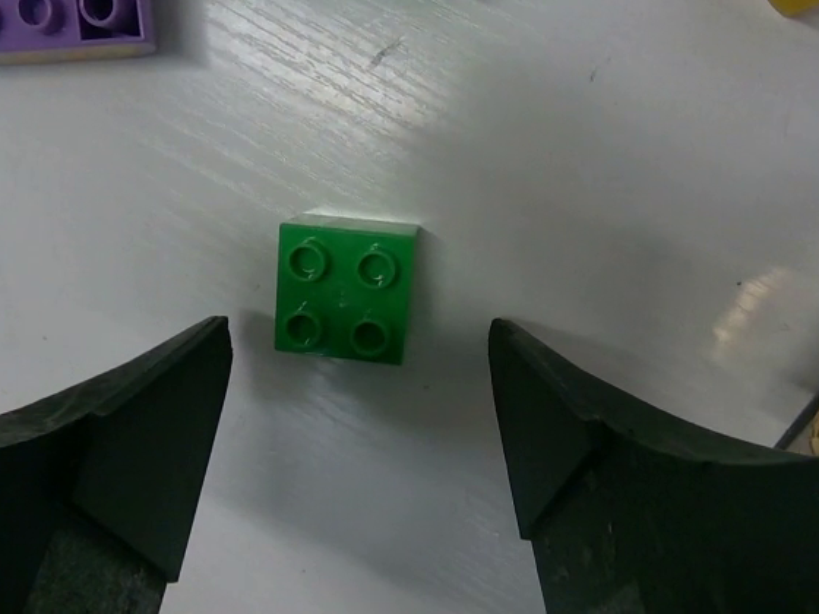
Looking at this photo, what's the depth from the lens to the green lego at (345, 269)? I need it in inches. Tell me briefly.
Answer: The green lego at (345, 269) sits about 5.5 inches away.
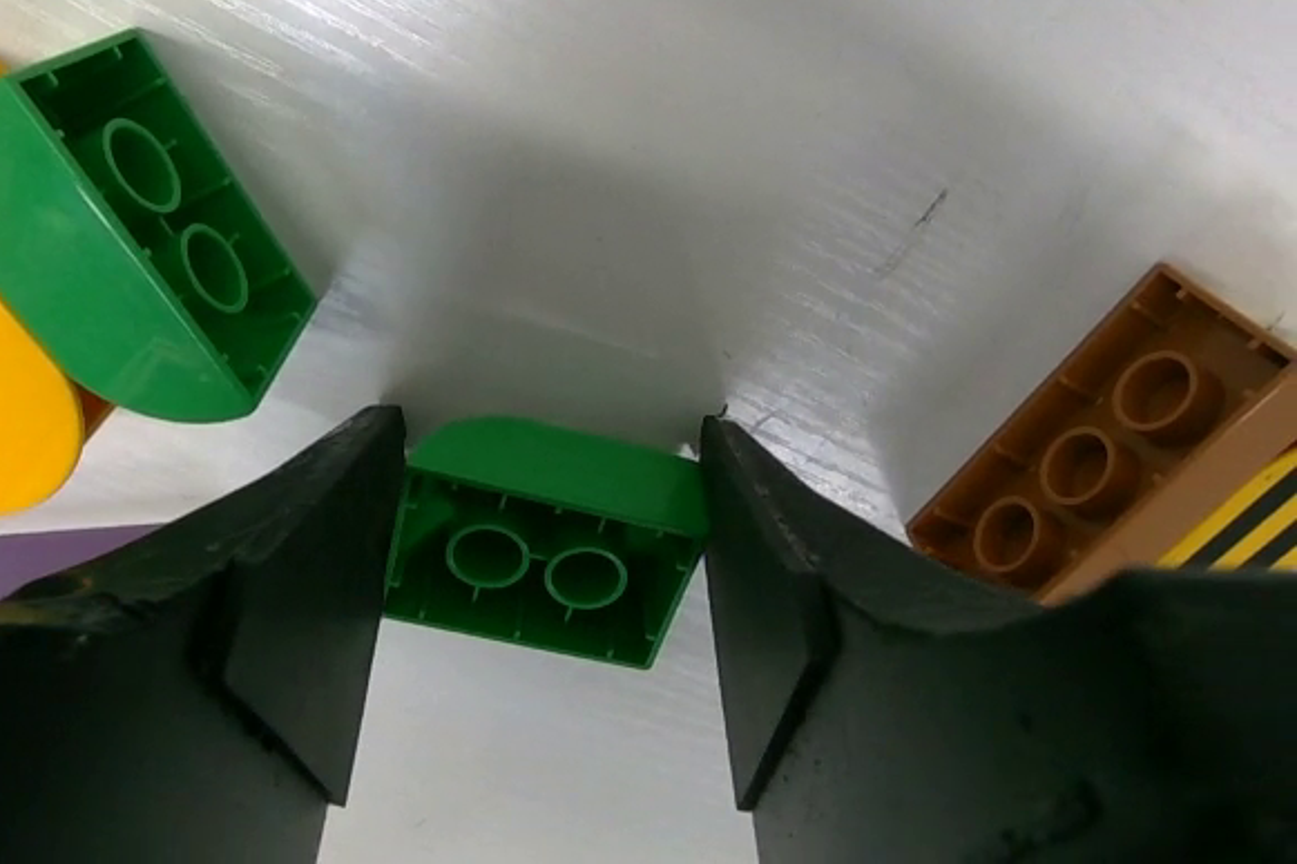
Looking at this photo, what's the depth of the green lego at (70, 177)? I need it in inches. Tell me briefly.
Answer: The green lego at (70, 177) sits about 3.8 inches away.
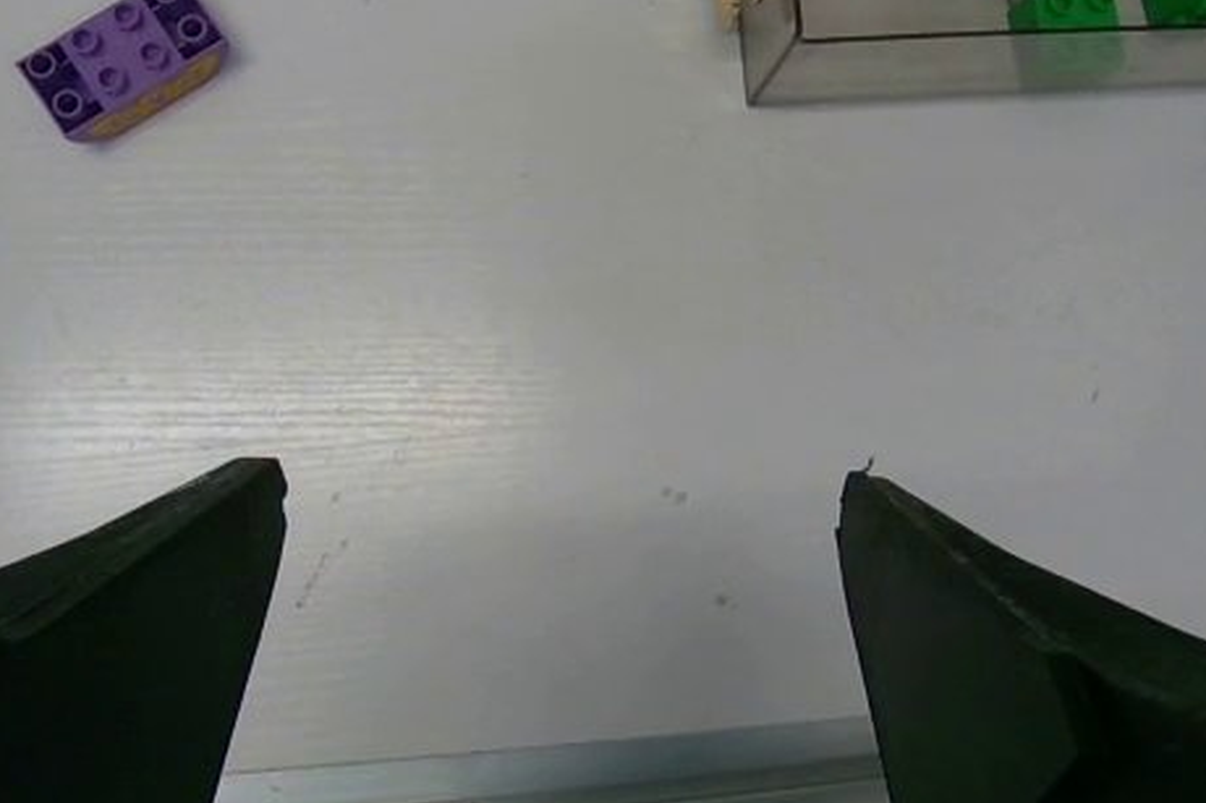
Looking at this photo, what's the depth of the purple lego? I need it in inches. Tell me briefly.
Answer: The purple lego sits about 13.5 inches away.
